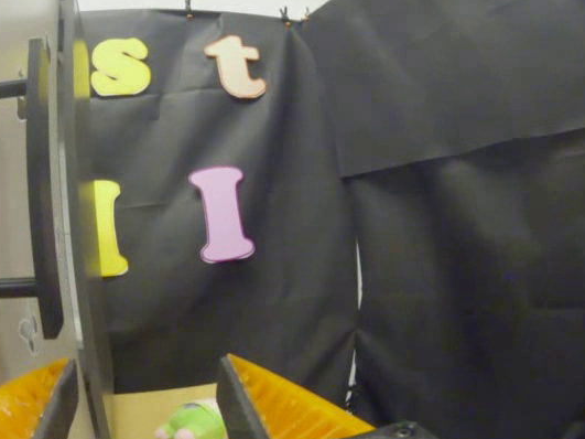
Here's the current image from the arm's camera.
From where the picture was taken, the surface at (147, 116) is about 97.9 centimetres away.
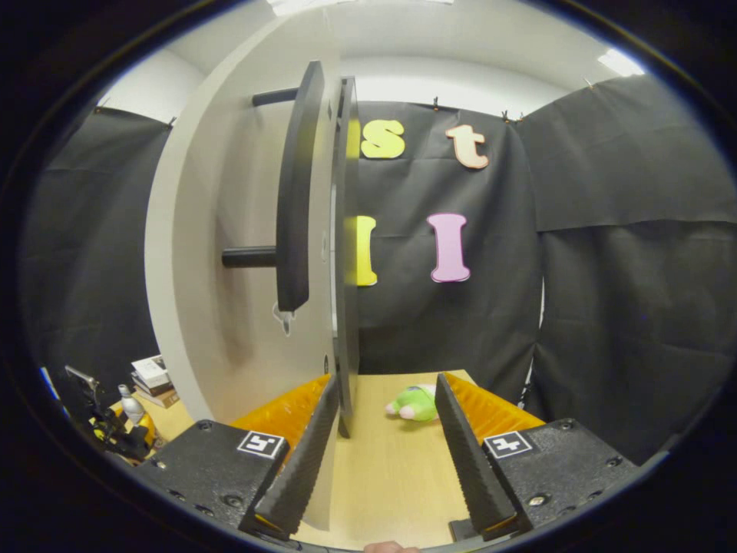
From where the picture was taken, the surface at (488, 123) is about 94.9 centimetres away.
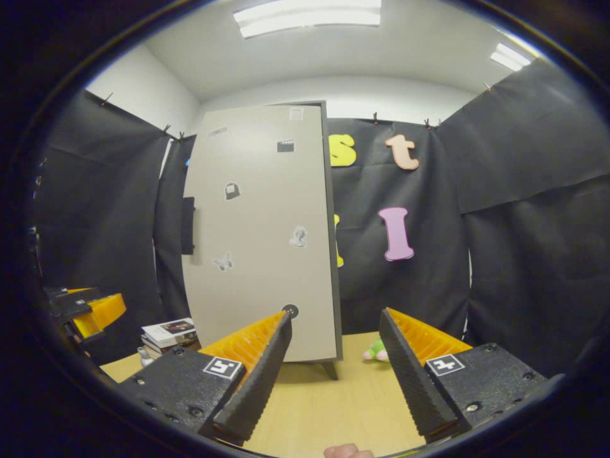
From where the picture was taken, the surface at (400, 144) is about 109.9 centimetres away.
